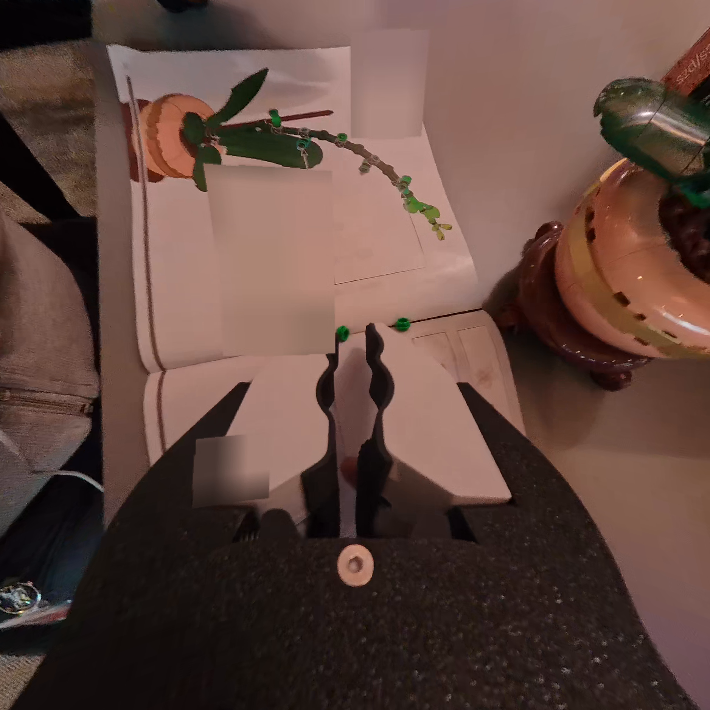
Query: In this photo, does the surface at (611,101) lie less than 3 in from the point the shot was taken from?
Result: no
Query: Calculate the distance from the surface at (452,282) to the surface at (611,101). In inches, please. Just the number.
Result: 3
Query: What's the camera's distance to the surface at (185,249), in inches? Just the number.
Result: 7
